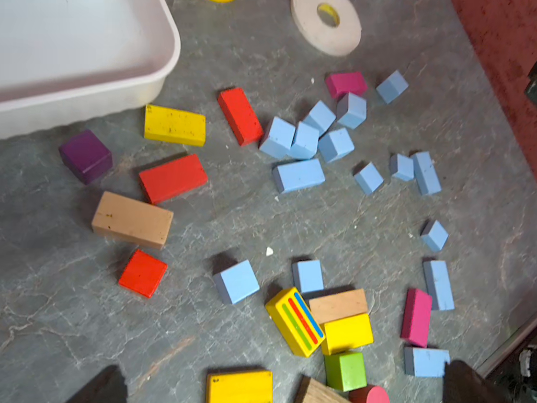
Input: Splitting the photo into two halves along a vertical line through the gripper, is the red block seen at x=232, y=99 found in the right or left part?
Output: left
Input: To set a block down between the red block seen at x=232, y=99 and the wooden block seen at x=127, y=219 in the image, which side of the red block seen at x=232, y=99 should it go on, left or right?
Output: left
Input: To get the white tub seen at x=2, y=27 out of the picture by the shortest sideways route, do I slide it left or right?
Output: left
Input: If you covered the half of the photo that doesn't show the wooden block seen at x=127, y=219, which half would stay visible, left or right?
Output: left
